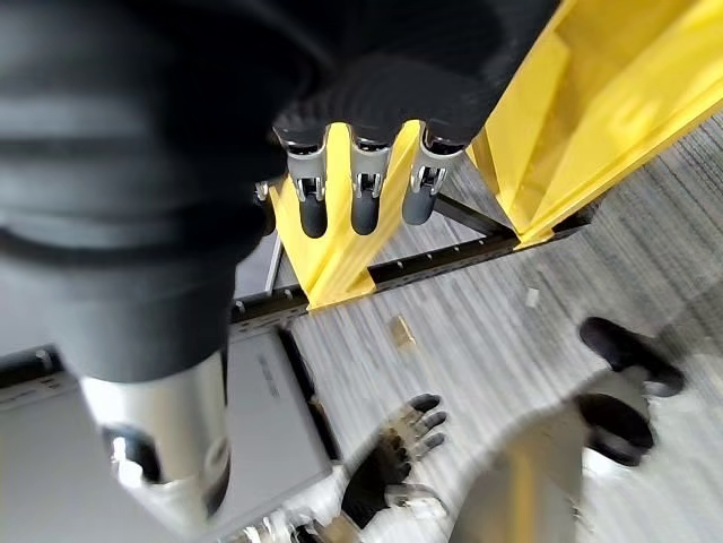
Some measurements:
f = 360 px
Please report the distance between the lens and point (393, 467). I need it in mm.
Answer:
Looks like 352 mm.
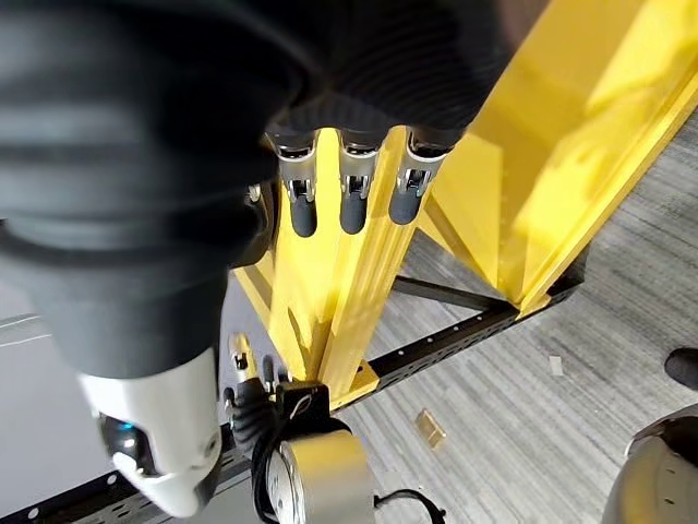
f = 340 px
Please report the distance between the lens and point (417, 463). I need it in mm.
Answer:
Looks like 1101 mm.
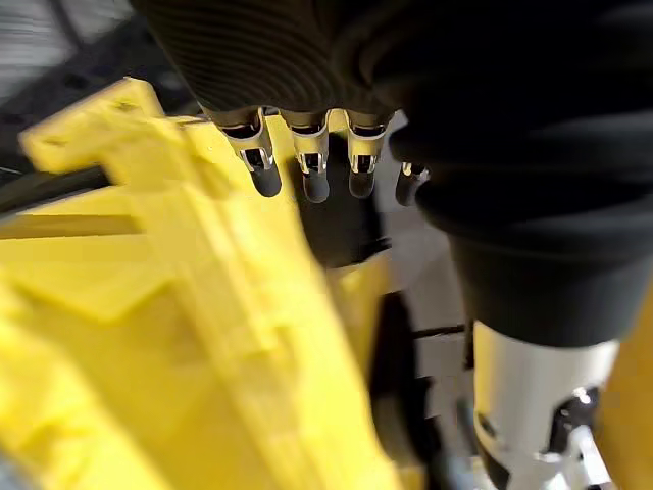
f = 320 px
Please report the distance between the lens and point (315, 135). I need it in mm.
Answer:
Looks like 149 mm.
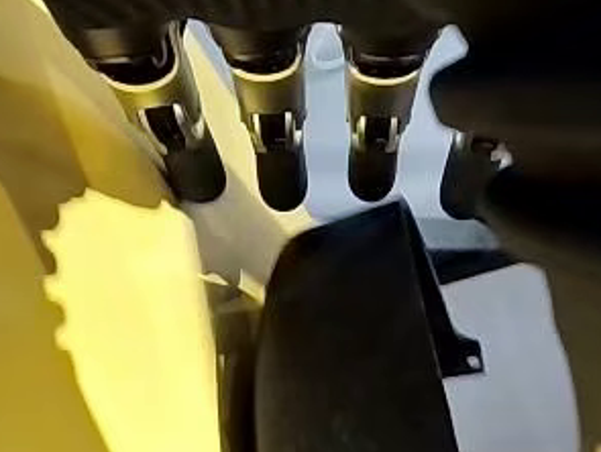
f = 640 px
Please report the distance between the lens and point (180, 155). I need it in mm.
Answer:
Looks like 161 mm.
